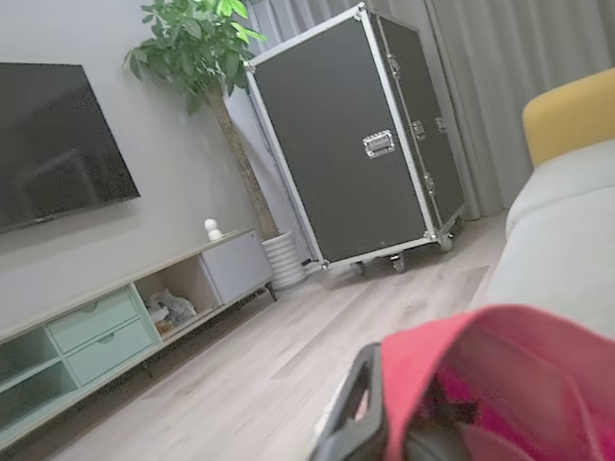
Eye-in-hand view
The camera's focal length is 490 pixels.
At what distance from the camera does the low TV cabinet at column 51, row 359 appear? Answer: I'd say 201.7 centimeters.
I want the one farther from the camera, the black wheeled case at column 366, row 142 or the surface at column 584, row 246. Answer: My answer is the black wheeled case at column 366, row 142.
